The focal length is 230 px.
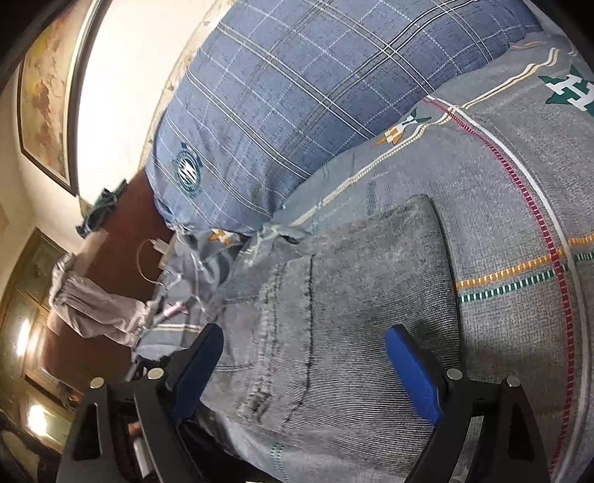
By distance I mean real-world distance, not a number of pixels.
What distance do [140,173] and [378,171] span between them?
76.3 centimetres

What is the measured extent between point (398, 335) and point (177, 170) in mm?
578

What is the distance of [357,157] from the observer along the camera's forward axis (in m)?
0.330

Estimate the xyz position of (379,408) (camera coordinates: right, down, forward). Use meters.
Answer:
(0.041, 0.083, 0.089)

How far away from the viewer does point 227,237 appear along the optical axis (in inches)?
21.25

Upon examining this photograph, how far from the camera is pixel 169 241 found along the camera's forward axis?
67.7cm

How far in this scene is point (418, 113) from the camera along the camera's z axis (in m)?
0.251

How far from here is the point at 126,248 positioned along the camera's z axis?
587 millimetres

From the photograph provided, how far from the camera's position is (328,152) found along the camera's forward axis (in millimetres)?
340

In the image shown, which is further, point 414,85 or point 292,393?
point 414,85

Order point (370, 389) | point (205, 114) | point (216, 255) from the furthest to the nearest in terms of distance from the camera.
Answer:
point (216, 255) > point (205, 114) > point (370, 389)

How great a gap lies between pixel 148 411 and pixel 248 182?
1.406 feet

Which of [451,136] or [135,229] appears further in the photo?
[135,229]

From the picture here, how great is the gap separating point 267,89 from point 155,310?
0.592 meters

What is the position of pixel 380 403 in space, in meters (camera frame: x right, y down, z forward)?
(0.043, 0.081, 0.090)

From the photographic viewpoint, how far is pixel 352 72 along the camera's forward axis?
24.8 centimetres

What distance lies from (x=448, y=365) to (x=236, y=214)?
18.98 inches

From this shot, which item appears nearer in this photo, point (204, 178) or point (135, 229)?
point (204, 178)

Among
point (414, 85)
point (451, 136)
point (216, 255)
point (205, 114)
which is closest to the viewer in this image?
point (451, 136)

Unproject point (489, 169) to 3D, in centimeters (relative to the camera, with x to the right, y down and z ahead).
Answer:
(13.8, -5.5, 11.8)

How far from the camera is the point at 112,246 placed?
55.6 centimetres

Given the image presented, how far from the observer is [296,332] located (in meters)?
0.174

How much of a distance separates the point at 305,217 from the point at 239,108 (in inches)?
9.11
